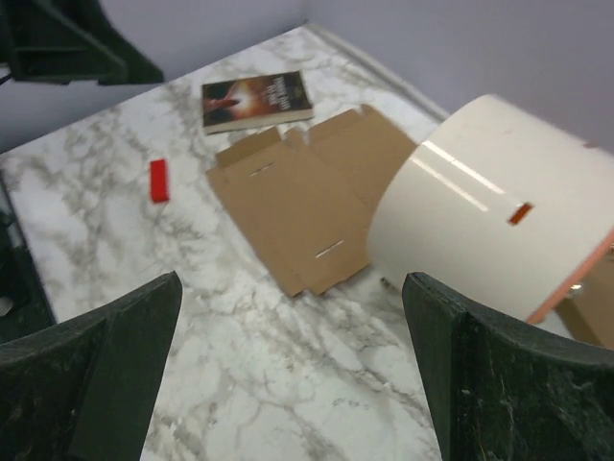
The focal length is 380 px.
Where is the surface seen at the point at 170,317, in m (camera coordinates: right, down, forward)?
(-0.050, 0.031, 0.136)

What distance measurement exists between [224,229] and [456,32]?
0.504 metres

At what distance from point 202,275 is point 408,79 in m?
0.565

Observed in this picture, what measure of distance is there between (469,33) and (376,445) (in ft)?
2.042

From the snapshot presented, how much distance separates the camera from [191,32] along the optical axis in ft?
2.635

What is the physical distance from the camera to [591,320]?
466 millimetres

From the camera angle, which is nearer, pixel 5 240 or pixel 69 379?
pixel 69 379

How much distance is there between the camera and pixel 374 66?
80.7 cm

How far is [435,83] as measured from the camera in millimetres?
720

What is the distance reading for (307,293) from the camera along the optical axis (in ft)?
1.747

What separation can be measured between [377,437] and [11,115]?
83.2 centimetres

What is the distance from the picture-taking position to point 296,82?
0.771 metres

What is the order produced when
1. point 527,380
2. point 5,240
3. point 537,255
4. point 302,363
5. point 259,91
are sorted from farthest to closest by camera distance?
point 259,91, point 5,240, point 302,363, point 537,255, point 527,380

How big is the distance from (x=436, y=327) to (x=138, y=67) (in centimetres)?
41.9

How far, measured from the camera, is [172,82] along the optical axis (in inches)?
31.49

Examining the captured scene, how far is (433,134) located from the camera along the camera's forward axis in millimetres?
352

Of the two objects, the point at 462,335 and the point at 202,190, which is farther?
the point at 202,190

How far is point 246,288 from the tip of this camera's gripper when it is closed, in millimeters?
403

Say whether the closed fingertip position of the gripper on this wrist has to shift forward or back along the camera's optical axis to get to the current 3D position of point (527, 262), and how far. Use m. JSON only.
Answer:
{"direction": "forward", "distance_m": 0.147}

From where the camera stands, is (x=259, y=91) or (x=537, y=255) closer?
(x=537, y=255)

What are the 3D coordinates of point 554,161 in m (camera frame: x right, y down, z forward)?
(0.210, -0.060, 0.320)

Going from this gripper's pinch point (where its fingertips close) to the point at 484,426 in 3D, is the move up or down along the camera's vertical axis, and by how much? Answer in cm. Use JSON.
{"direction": "down", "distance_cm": 2.6}

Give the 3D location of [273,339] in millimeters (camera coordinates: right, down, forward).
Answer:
(-46, 141, 498)

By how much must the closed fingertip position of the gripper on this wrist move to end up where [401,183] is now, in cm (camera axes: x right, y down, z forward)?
(9.4, -6.4, 20.6)

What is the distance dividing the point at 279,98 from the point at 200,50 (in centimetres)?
25.5

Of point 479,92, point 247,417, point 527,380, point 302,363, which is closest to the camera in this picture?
point 527,380

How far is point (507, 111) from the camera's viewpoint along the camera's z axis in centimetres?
36.4
